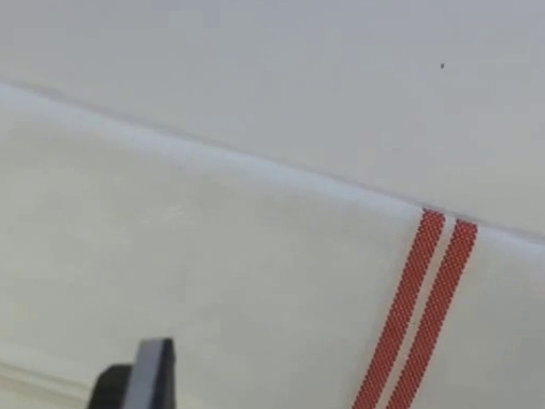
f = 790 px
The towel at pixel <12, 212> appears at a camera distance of 35.2 cm.
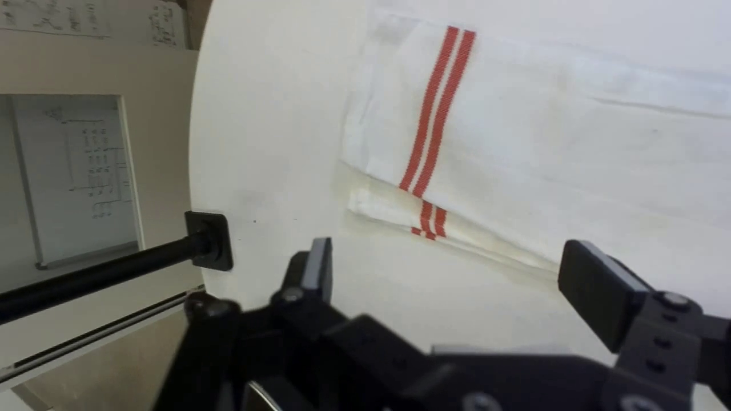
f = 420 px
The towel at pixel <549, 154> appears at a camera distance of 30.8 cm.
